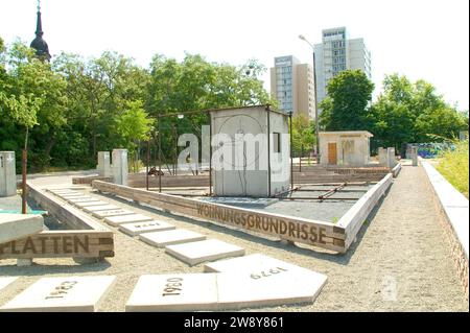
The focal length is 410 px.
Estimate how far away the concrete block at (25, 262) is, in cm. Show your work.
Edge pixels: (16, 262), (32, 262)
Real span: about 24.2 cm
Span in the image = 32 - 16 = 16 px
Distance = focal length * real span / span in the image = 410 * 24.2 / 16 = 620.1 cm
